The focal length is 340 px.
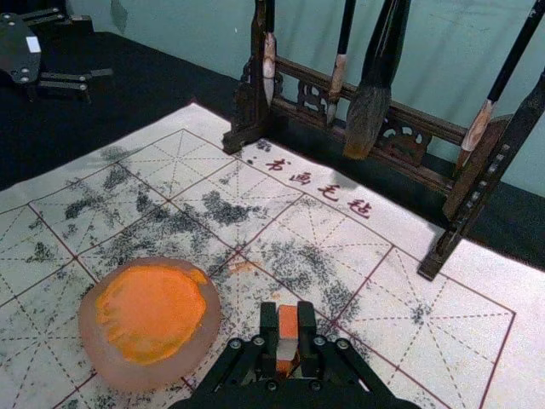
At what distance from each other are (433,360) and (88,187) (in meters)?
0.351

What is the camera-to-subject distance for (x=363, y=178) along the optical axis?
1.194 feet

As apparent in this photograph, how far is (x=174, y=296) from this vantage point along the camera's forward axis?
240 mm

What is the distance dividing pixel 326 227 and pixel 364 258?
0.046 metres

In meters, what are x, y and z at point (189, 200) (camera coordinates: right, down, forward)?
(-0.082, -0.004, 0.340)

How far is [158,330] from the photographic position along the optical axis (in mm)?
223

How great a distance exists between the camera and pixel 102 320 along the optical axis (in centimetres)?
23.2

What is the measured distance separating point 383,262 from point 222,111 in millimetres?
307

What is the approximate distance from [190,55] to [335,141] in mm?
342

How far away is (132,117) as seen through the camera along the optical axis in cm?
45.9

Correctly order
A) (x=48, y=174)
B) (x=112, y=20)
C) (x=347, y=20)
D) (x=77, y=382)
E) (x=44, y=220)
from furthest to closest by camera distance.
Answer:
1. (x=112, y=20)
2. (x=48, y=174)
3. (x=44, y=220)
4. (x=347, y=20)
5. (x=77, y=382)

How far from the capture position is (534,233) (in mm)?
309

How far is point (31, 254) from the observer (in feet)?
0.945

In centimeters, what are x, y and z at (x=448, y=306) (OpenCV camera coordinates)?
(13.7, 7.8, 25.7)

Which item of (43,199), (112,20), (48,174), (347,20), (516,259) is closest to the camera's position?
(347,20)

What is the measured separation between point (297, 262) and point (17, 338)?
0.700ft

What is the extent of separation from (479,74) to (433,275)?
21.2 centimetres

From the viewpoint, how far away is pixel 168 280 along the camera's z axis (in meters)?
0.249

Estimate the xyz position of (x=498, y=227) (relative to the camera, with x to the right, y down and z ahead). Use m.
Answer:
(0.216, 0.022, 0.314)

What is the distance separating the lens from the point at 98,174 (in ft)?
1.212

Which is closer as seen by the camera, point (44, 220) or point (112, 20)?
point (44, 220)

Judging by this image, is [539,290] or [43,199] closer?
[539,290]

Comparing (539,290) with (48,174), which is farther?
(48,174)
